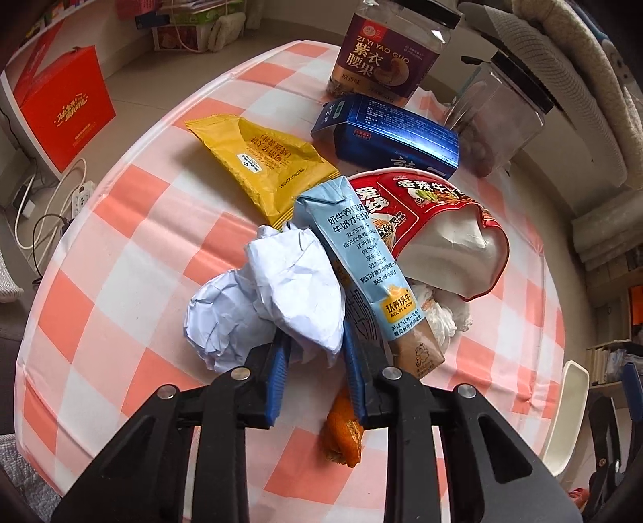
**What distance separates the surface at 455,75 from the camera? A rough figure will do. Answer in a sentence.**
From the lens, the surface at 455,75 is about 70 cm away.

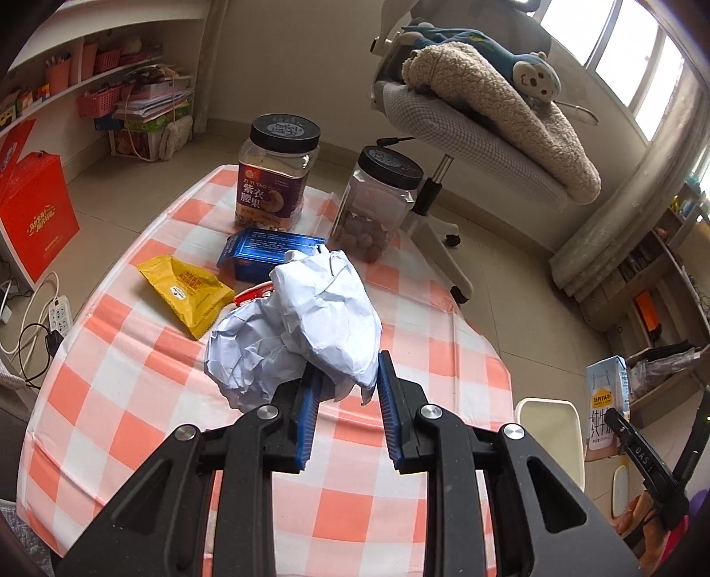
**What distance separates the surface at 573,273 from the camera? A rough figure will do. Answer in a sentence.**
From the lens, the surface at 573,273 is about 106 cm away.

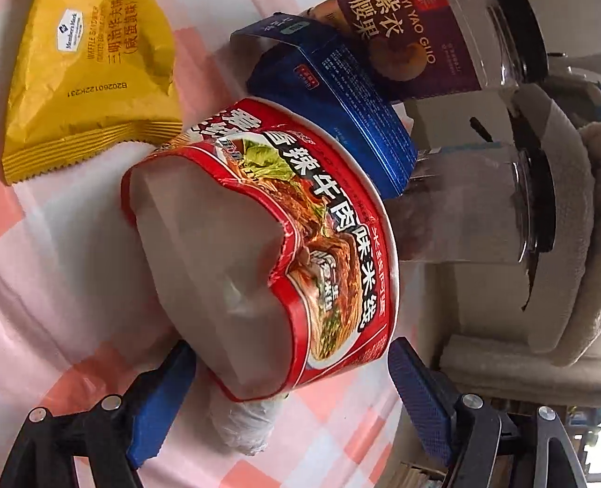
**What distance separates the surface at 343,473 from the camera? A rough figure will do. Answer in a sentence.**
From the lens, the surface at 343,473 is about 21 cm away.

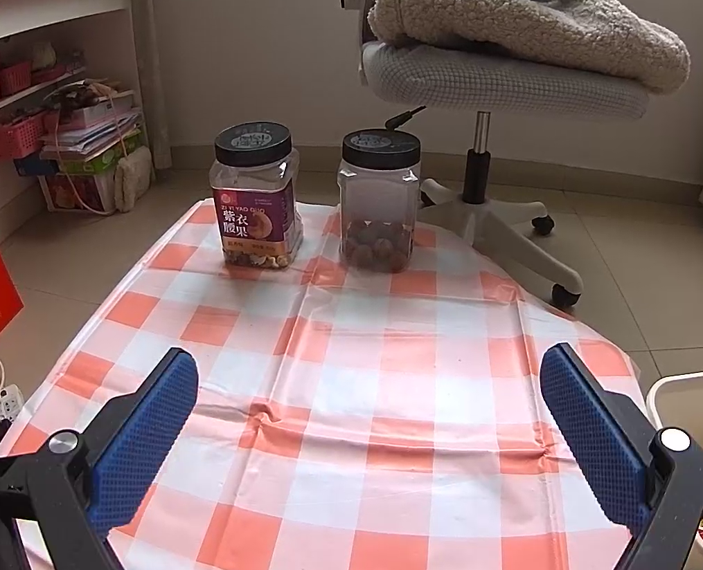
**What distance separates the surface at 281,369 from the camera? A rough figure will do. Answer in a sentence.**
From the lens, the surface at 281,369 is about 41 cm away.

